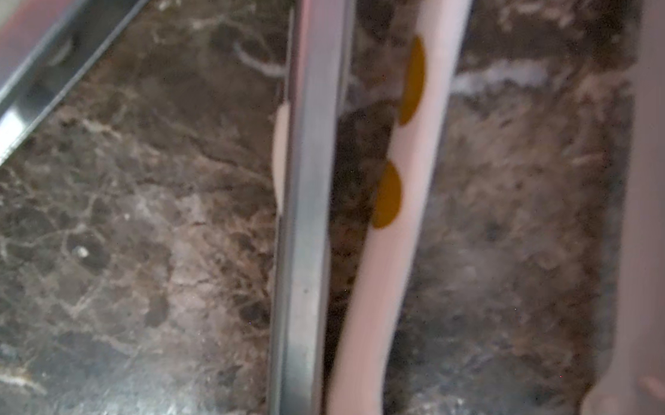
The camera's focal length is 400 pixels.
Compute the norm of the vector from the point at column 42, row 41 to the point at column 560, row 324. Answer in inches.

4.5 in

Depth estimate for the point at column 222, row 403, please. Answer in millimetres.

91 mm

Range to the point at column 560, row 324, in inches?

3.7 in

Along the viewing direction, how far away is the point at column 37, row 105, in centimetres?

7.8 cm

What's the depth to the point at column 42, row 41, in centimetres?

6.4 cm

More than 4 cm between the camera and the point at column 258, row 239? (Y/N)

Y

